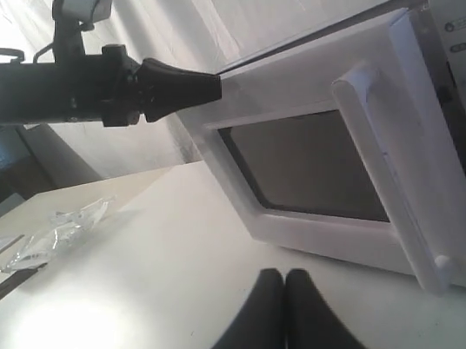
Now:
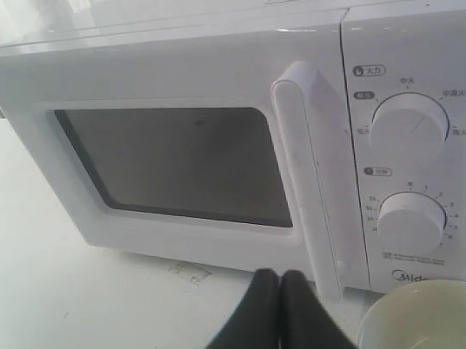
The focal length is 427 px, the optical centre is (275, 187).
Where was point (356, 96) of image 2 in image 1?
[452, 50]
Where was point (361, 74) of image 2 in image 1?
[452, 29]
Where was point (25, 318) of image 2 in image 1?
[209, 300]
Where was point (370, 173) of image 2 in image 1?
out of view
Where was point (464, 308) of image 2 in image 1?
out of view
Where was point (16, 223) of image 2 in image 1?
[199, 237]
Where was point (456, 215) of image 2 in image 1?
out of view
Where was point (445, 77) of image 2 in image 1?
out of view
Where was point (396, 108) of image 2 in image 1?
out of view
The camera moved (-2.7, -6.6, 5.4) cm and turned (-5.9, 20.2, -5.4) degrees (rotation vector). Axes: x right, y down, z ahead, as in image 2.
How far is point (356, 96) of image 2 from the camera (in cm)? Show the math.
Match in image 1: (452, 50)
Lens distortion: small
Without the rotation = (452, 50) rotated by (5.9, -20.2, 5.4) degrees = (309, 23)
Shift in y = 23 - 96 = -73 px
Pixels from centre = 23 - 187 = -164 px
Depth = (focal length * move down - pixels from centre * move ahead) / shift = (427 * (-6.6) - (-164) * 5.4) / (-73) = (-2818.2 - (-885.6)) / (-73) = -1932.6 / (-73) = 26.5 cm
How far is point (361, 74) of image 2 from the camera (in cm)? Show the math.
Match in image 1: (452, 29)
Lens distortion: small
Without the rotation = (452, 29) rotated by (5.9, -20.2, 5.4) degrees = (311, 2)
Shift in y = 2 - 74 = -72 px
Pixels from centre = 2 - 187 = -185 px
Depth = (focal length * move down - pixels from centre * move ahead) / shift = (427 * (-6.6) - (-185) * 5.4) / (-72) = (-2818.2 - (-999)) / (-72) = -1819.2 / (-72) = 25.3 cm
